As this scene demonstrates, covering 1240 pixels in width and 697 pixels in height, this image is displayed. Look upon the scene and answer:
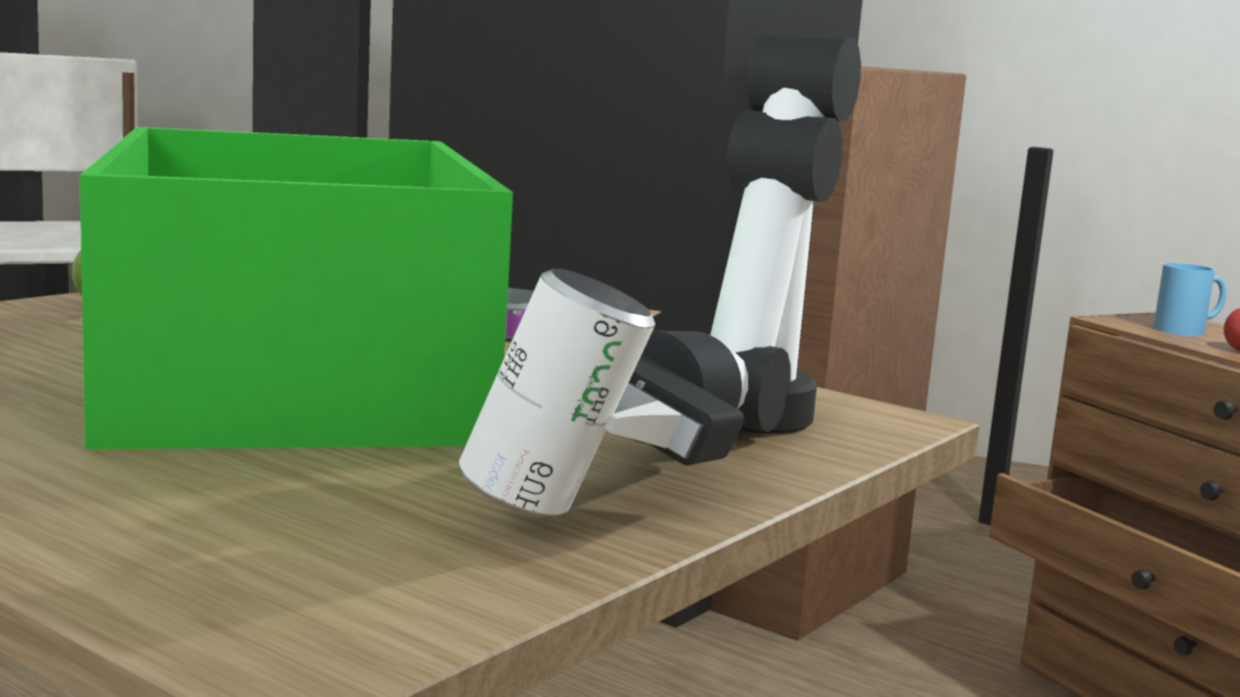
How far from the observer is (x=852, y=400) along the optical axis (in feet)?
3.592

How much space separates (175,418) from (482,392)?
0.636 ft

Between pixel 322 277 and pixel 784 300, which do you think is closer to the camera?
pixel 322 277

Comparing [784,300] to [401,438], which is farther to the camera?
[784,300]

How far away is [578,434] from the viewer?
710 millimetres

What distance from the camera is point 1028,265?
2.810m

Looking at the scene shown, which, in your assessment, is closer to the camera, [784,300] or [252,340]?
[252,340]

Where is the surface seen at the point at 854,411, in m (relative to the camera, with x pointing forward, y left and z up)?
(1.059, -0.184, -0.050)

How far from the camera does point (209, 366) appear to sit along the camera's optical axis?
0.847 meters

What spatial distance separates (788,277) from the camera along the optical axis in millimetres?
961

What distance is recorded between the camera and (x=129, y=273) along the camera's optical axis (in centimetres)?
82.2

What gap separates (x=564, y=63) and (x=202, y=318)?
152.9 cm

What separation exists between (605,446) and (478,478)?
21.6 centimetres

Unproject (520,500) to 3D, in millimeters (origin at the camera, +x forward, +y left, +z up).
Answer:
(713, 52, -80)

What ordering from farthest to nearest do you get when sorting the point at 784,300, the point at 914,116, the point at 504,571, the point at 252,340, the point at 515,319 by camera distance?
the point at 914,116 > the point at 515,319 > the point at 784,300 > the point at 252,340 > the point at 504,571

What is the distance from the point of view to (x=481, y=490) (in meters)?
0.716

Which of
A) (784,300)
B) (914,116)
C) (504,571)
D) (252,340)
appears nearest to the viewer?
(504,571)

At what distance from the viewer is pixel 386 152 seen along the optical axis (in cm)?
120.7

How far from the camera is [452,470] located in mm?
850

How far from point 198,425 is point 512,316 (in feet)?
1.311

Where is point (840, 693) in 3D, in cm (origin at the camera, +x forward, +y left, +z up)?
(211.7, -34.5, -54.0)

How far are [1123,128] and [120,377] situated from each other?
2868mm

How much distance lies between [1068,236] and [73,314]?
2.632 m
